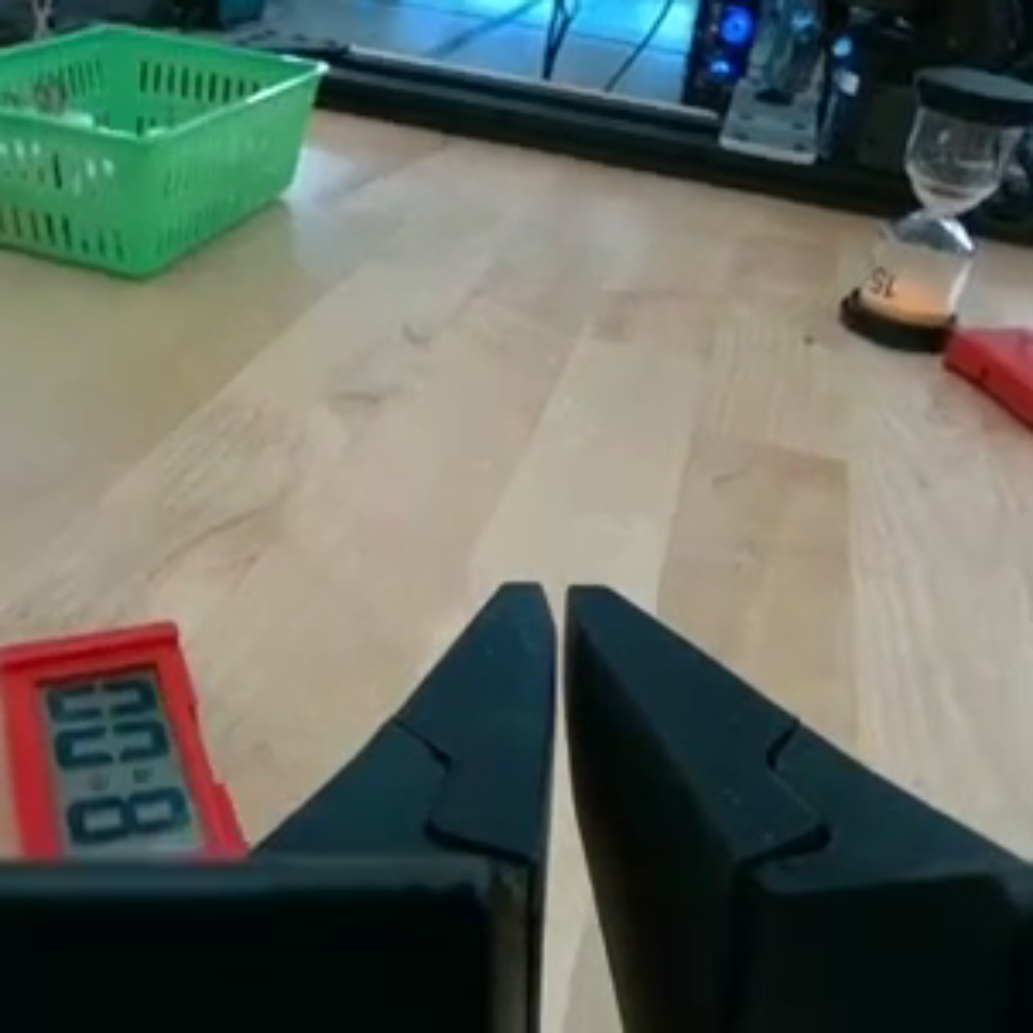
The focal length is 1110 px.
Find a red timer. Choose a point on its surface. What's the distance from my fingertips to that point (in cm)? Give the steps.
Where the fingertips would meet: pixel (549, 622), depth ≈ 11.0 cm
Red timer: pixel (121, 795), depth ≈ 18.6 cm
Ahead = object depth − fingertip depth = 18.6 − 11.0 = 7.6 cm
Right of the fingertips ≈ -6.5 cm
Down from the fingertips ≈ 4.3 cm
Total distance = √(ahead² + right² + down²) = √(7.6² + (-6.5)² + 4.3²) = 10.9 cm
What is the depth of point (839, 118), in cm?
58.9
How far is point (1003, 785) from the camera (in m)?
0.23
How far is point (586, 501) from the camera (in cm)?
30.6
